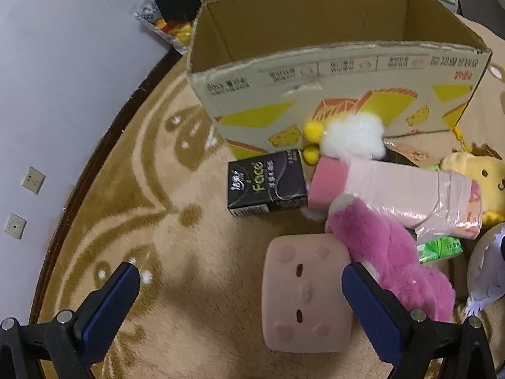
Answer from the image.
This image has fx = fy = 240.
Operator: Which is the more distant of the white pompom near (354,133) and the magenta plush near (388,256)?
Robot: The white pompom.
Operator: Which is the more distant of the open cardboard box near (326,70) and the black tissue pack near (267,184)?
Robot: The black tissue pack.
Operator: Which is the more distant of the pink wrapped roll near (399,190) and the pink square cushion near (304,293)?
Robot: The pink wrapped roll.
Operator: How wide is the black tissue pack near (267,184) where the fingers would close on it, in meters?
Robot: 0.064 meters.
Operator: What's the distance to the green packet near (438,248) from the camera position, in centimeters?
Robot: 12.5 centimeters.
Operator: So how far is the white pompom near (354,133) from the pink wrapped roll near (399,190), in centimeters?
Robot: 5.3 centimeters.
